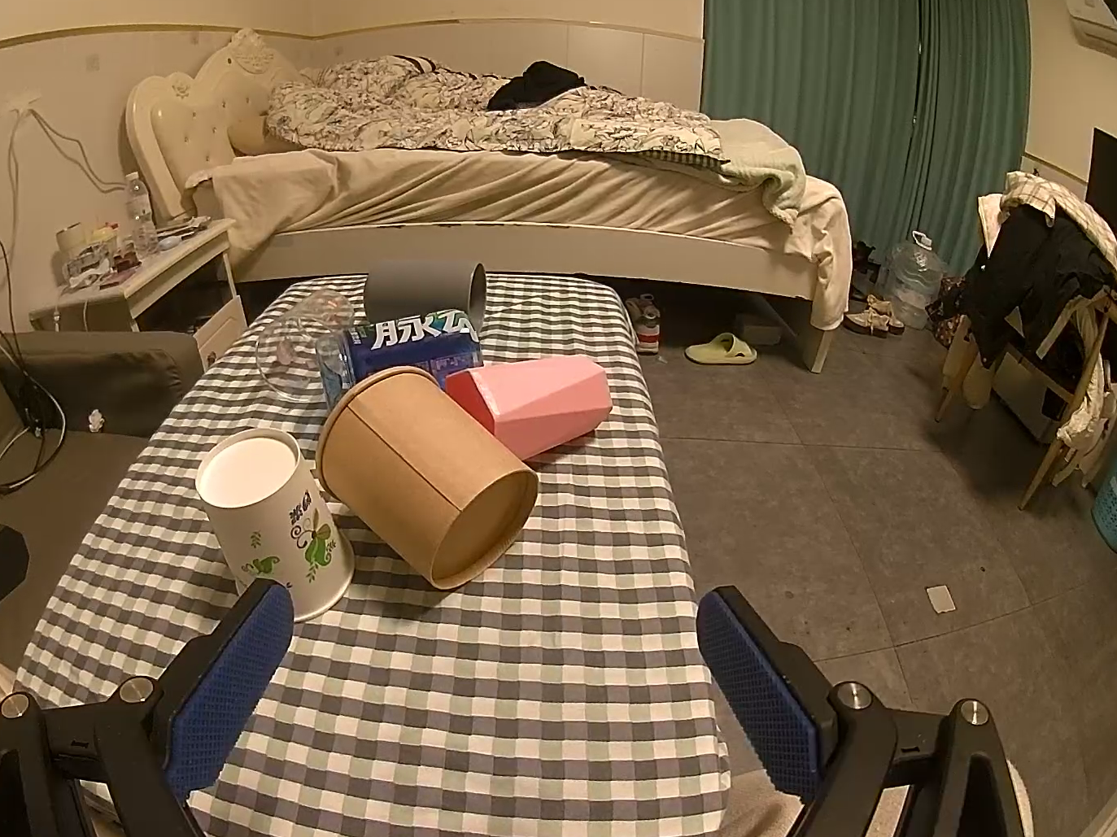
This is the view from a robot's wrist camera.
**Sweeping a ruler's edge bottom-to-top across the picture, which object does it meet first, the bottle at (x=137, y=195) or the white paper cup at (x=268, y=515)?**
The white paper cup.

**In OpenGL-style texture coordinates with v = 0 at the bottom of the image, which has the smaller v, the white paper cup or the bottle at (x=137, y=195)?**
The white paper cup.

**Would the white paper cup be left of centre in a horizontally flipped copy of this image?**
No.

**If the robot turned its wrist camera as little as possible so that the white paper cup ended up dead centre, would it turn left or right?**
Left.

**Stretching a string straight from the camera to each, which of the bottle at (x=137, y=195) or the white paper cup needs less string?**
The white paper cup.

